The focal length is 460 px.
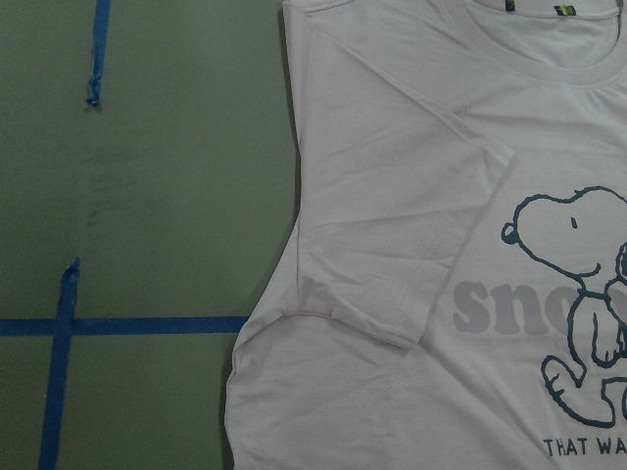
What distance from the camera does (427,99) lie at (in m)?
0.352

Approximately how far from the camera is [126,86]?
31.9 cm

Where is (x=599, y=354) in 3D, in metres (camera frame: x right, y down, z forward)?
(0.196, 0.081, 0.312)

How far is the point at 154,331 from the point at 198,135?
13.5 centimetres

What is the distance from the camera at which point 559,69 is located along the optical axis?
37.9 centimetres

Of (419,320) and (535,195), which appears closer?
(419,320)

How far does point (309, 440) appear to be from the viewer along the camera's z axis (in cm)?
27.0

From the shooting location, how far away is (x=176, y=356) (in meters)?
0.275

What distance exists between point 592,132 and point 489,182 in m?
0.106

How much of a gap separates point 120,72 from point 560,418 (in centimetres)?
37.9

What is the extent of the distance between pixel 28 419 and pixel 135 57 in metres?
0.245

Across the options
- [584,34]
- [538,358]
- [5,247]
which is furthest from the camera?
[584,34]

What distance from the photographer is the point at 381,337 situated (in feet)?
0.963

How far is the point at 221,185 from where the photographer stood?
30.9 cm

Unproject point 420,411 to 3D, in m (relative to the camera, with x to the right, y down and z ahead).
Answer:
(0.067, 0.109, 0.285)

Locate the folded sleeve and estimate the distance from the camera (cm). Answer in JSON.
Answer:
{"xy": [412, 245], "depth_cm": 31.6}

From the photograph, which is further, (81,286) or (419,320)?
(419,320)

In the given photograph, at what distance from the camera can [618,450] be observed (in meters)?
0.293
